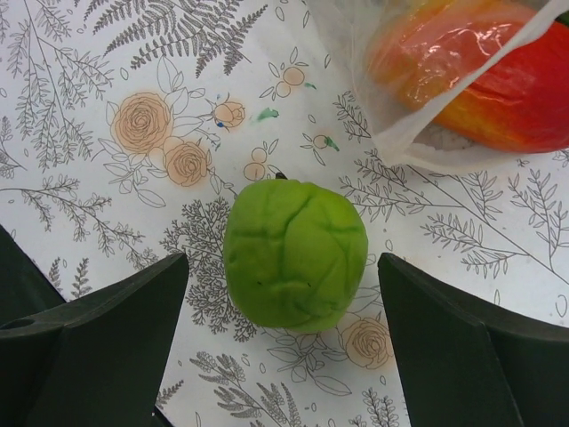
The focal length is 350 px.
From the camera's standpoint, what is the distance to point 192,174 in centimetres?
21.1

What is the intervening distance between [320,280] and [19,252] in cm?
20.6

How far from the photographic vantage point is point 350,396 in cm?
18.7

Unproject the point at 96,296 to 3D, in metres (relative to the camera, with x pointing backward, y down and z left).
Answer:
(-0.095, 0.022, 0.052)

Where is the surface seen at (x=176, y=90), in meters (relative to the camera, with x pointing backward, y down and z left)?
(-0.217, -0.079, 0.068)

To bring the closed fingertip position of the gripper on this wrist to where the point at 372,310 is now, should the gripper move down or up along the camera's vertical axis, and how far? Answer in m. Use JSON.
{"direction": "down", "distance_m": 0.031}

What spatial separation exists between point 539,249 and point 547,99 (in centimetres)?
7.9

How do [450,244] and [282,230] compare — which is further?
[450,244]

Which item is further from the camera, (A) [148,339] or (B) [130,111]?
(B) [130,111]

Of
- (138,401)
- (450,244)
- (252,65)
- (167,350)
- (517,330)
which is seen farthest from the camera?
(252,65)

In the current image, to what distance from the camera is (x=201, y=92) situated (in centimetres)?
21.4

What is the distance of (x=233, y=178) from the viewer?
0.207 meters

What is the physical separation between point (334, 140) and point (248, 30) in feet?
0.288

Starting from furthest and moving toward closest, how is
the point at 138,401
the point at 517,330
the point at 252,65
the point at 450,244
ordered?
1. the point at 252,65
2. the point at 450,244
3. the point at 138,401
4. the point at 517,330

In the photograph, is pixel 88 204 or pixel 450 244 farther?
pixel 88 204

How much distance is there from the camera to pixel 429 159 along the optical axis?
189mm

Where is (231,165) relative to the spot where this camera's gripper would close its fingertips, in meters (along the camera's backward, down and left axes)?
(-0.058, -0.050, 0.030)

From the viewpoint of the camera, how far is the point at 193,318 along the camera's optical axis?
204 mm

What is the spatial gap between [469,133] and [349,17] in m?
0.103

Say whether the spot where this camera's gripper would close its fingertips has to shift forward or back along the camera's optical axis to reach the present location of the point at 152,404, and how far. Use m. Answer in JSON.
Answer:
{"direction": "back", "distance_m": 0.037}

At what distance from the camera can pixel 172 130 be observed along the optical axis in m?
0.215

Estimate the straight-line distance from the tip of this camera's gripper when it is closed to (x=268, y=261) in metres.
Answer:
0.015

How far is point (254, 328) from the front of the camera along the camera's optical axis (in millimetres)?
198

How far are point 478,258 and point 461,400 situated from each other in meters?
0.122

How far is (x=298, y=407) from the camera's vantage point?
7.51 inches

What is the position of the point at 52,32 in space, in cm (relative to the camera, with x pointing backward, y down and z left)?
(-23.4, -12.5, 15.7)

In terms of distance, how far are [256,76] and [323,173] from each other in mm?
72
